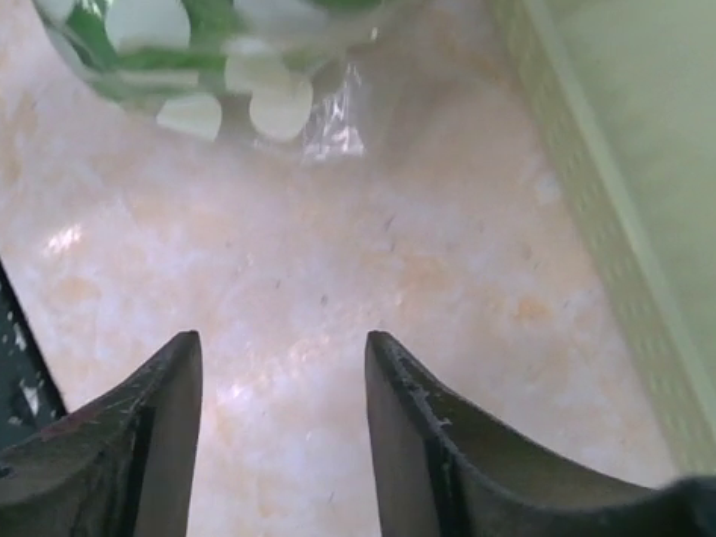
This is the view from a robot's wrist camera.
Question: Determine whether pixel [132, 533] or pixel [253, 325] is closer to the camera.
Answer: Pixel [132, 533]

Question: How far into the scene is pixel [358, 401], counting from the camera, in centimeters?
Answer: Approximately 29.1 centimeters

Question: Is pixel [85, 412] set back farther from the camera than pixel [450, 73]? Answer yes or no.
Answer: No

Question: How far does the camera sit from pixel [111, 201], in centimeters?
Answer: Approximately 31.6 centimeters

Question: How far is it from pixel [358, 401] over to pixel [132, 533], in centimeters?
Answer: Approximately 21.5 centimeters

